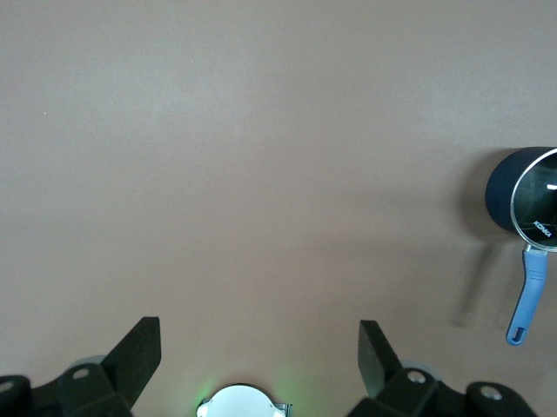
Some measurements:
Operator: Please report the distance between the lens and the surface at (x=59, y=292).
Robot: 26.7 inches.
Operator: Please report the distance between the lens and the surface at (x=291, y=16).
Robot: 22.0 inches.
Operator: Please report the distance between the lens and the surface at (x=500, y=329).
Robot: 26.4 inches.
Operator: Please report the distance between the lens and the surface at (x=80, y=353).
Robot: 27.8 inches.
